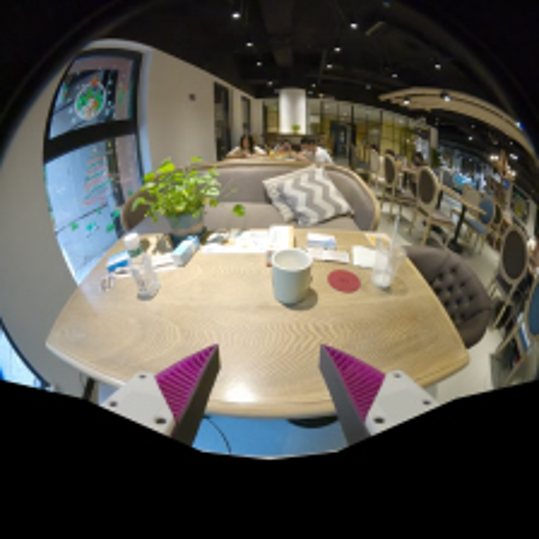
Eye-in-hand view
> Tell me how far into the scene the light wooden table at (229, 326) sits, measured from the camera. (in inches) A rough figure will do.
16 inches
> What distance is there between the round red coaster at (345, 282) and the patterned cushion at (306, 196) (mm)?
934 millimeters
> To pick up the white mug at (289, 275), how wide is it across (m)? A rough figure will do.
0.07 meters
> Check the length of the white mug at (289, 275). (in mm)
124 millimeters
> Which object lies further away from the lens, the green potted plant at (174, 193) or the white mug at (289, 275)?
The green potted plant
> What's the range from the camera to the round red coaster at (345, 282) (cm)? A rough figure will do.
52 centimeters
